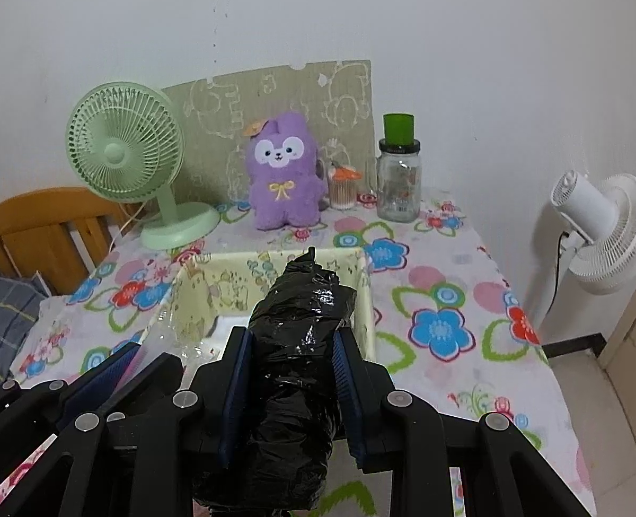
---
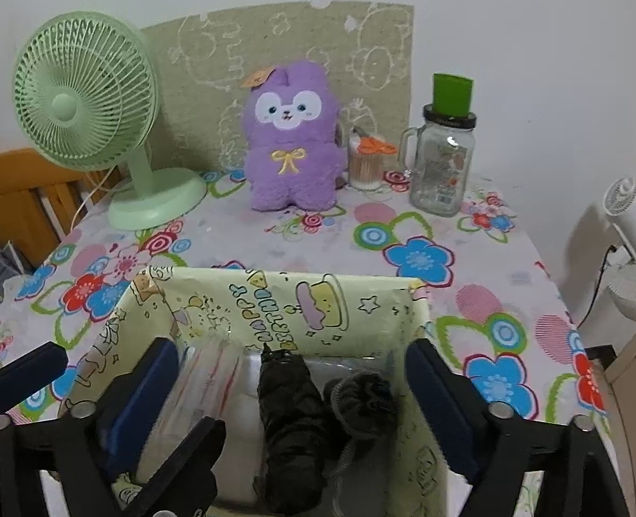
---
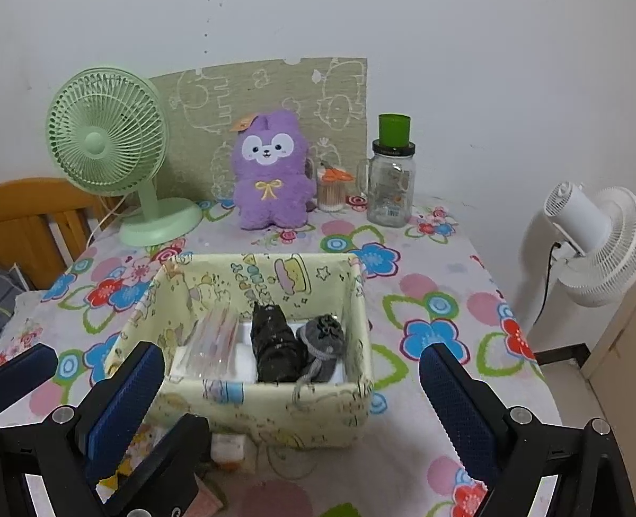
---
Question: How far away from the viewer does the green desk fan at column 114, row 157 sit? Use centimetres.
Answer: Estimated at 39.4 cm.

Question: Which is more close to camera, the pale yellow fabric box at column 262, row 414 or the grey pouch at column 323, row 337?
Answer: The pale yellow fabric box sits closer.

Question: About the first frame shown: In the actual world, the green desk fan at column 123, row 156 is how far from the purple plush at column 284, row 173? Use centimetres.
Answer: About 27.5 cm, straight-line.

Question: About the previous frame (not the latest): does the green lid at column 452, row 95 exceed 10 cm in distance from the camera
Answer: yes

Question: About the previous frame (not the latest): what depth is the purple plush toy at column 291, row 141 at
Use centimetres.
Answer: 40.0 cm or so.

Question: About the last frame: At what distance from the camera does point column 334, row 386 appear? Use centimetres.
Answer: Roughly 19.3 cm from the viewpoint.

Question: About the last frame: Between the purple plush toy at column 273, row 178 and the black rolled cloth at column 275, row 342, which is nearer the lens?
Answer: The black rolled cloth is nearer.

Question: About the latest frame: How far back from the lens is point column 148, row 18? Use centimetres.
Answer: It's about 44.6 cm away.

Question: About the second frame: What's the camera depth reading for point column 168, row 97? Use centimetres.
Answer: About 46.9 cm.

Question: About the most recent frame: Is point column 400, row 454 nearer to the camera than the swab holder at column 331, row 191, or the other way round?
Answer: It's point column 400, row 454.

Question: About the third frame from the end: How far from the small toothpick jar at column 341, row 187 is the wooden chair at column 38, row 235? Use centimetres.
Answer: Best guess: 91.3 cm.

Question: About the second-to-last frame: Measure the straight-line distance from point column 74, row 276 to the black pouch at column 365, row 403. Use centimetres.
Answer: It's about 39.7 cm.

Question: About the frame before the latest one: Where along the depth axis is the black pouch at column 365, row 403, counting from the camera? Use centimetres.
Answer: Somewhere near 16.9 cm.

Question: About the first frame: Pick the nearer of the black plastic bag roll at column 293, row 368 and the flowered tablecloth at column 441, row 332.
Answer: The closer one is the black plastic bag roll.

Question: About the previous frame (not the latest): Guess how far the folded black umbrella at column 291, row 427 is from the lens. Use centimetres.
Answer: Somewhere near 16.3 cm.

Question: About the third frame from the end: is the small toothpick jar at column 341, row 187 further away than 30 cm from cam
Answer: yes

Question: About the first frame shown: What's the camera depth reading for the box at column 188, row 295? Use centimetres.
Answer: I'd say 32.9 cm.

